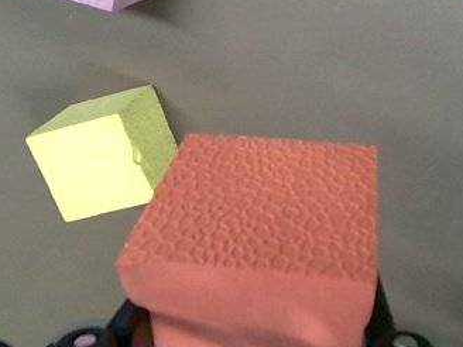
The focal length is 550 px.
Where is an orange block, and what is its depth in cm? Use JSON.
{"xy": [250, 254], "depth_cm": 11.8}
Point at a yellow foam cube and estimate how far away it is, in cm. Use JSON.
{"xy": [105, 151], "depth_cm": 32.1}
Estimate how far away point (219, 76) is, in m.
0.363
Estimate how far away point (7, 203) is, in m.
0.406
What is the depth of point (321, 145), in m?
0.156
